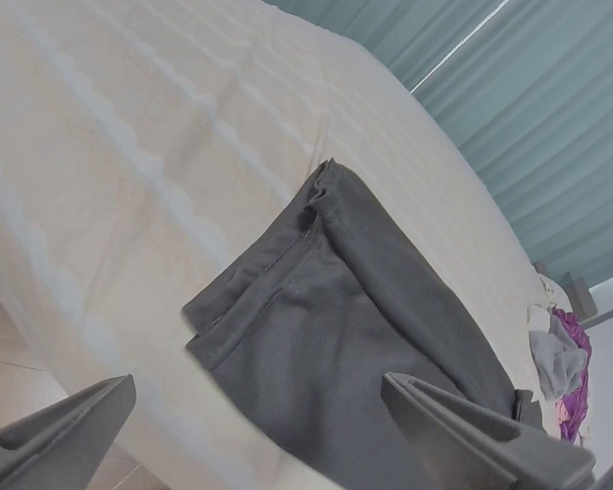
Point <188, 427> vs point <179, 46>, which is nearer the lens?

Between point <188, 427> and point <179, 46>, the one that comes first in depth is point <188, 427>.

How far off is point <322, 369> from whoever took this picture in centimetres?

Point <322, 369> has a depth from the camera of 14.5 cm.

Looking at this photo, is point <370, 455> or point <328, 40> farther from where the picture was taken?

In this photo, of point <370, 455> and point <328, 40>, the more distant one is point <328, 40>.

